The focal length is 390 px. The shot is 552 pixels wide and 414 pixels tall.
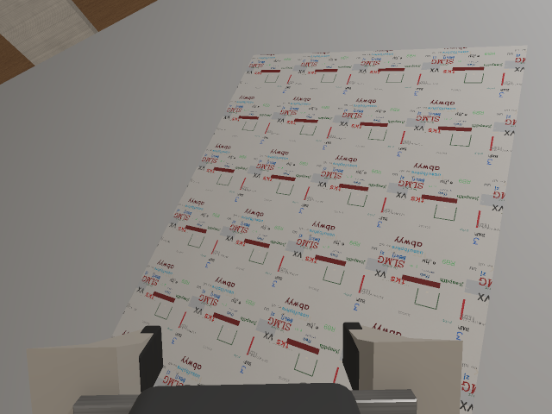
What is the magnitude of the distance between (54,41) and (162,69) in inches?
57.42

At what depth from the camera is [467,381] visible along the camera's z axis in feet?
0.580

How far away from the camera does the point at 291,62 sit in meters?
0.326

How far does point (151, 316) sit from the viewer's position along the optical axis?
0.827 feet

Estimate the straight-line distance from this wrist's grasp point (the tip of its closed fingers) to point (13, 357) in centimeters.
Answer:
21.7

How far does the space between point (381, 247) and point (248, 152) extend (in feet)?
0.413

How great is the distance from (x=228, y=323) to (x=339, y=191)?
107 millimetres

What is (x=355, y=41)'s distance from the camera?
12.27 inches

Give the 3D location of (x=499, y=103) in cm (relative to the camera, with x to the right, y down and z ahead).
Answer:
(13.8, -6.4, 24.0)

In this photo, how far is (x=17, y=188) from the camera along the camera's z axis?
37.8 cm

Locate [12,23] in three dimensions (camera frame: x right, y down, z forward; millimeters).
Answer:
(-985, -685, 1437)

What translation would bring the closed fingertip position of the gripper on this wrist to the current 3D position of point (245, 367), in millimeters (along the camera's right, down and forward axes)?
(-7, 31, 51)

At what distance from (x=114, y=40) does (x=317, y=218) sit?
36.7 centimetres

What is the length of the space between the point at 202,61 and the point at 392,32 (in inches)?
6.94

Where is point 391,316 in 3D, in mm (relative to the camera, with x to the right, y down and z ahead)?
(60, 57, 201)

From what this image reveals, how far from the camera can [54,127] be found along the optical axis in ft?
1.343

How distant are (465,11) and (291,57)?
0.135 meters

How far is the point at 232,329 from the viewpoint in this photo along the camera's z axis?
228 mm

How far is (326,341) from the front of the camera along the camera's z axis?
0.677 feet

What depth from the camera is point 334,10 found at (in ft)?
1.117

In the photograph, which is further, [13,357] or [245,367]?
[13,357]
